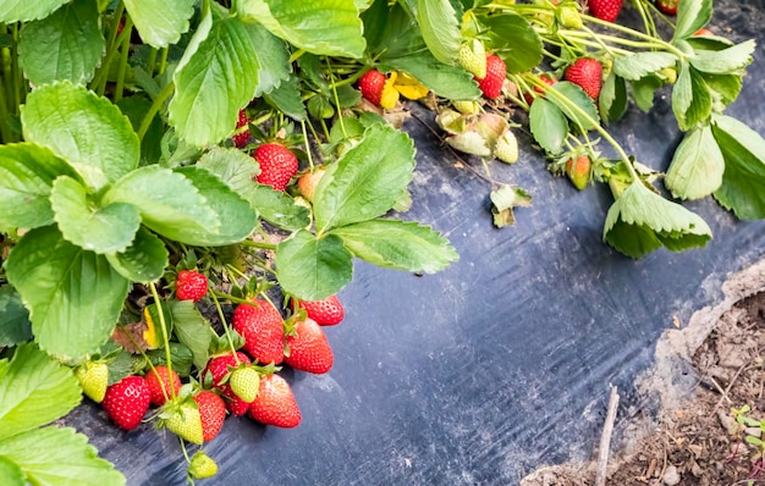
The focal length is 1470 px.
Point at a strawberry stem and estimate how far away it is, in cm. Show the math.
Pixel: (164, 336)
Edge pixels: (153, 282), (174, 396)
Apparent size = √((174 - 153)² + (396 - 282)²) = 116 px
Real size ≈ 6.8 cm
Depth = focal length · real size / apparent size = 1470 · 6.8 / 116 = 86.2 cm
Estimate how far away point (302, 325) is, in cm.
94.5
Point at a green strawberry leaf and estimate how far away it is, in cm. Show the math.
Pixel: (397, 246)
Edge pixels: (330, 232), (458, 257)
Apparent size = √((458 - 330)² + (257 - 232)²) = 130 px
Real size ≈ 7.3 cm
Depth = focal length · real size / apparent size = 1470 · 7.3 / 130 = 82.5 cm
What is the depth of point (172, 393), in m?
0.869
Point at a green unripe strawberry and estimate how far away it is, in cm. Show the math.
Pixel: (183, 420)
Edge pixels: (168, 402), (202, 441)
Apparent size = √((202 - 168)² + (441 - 402)²) = 52 px
Real size ≈ 3.1 cm
Depth = focal length · real size / apparent size = 1470 · 3.1 / 52 = 87.6 cm
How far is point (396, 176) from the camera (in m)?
0.862
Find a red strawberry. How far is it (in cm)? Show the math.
Pixel: (260, 331)
Edge pixels: (247, 304), (278, 363)
Apparent size = √((278 - 247)² + (363 - 304)²) = 67 px
Real size ≈ 4.2 cm
Depth = focal length · real size / apparent size = 1470 · 4.2 / 67 = 92.1 cm
